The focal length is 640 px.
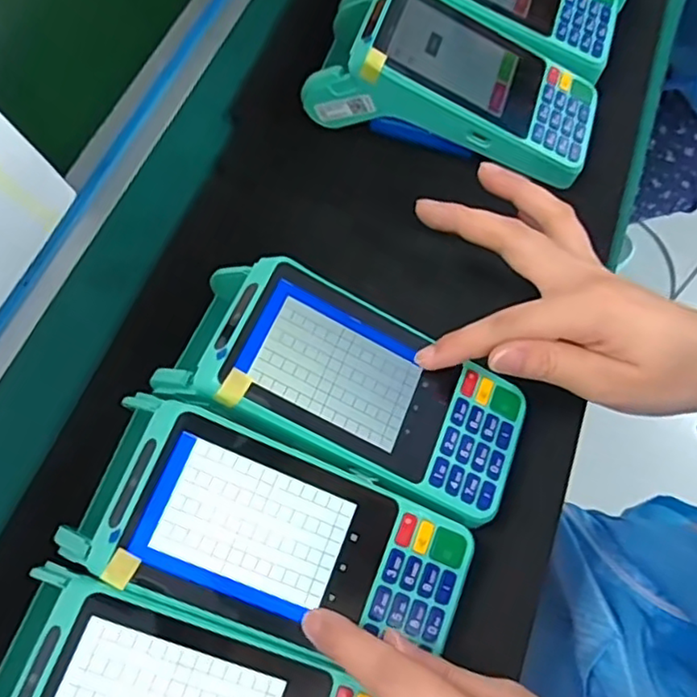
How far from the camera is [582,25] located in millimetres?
410

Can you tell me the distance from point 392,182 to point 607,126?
0.137m

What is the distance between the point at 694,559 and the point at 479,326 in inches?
8.65

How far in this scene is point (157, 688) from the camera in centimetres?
22.9

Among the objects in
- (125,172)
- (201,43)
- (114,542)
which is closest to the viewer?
(114,542)

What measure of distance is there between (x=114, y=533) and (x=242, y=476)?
5.3 centimetres

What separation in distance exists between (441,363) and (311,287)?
70 mm

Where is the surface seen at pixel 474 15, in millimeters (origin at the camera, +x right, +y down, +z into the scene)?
(76, -200, 396)

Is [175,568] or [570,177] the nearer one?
[175,568]

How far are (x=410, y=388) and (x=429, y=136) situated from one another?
0.577 feet

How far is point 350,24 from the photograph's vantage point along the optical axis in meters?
0.413

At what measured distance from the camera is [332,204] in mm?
390

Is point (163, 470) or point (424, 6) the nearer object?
point (163, 470)

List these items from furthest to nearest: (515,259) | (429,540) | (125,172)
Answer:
(125,172), (515,259), (429,540)

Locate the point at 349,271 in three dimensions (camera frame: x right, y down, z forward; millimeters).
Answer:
(1, -44, 374)

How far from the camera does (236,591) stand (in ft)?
0.811

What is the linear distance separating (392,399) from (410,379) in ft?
0.046

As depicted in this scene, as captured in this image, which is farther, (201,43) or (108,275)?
(201,43)

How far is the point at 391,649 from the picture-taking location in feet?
0.745

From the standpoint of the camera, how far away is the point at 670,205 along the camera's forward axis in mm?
782

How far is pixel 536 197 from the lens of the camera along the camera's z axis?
1.015 feet

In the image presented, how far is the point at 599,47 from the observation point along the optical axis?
406 mm

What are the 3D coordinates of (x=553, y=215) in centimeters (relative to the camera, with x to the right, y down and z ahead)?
(9.7, -6.3, 30.6)
